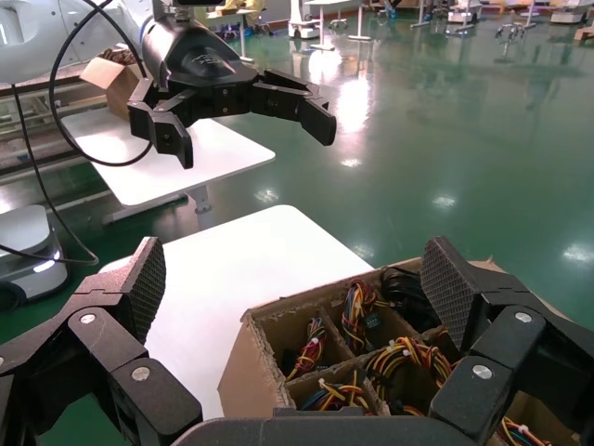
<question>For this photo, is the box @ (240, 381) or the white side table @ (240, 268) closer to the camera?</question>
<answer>box</answer>
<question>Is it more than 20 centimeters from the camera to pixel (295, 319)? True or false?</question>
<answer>true</answer>
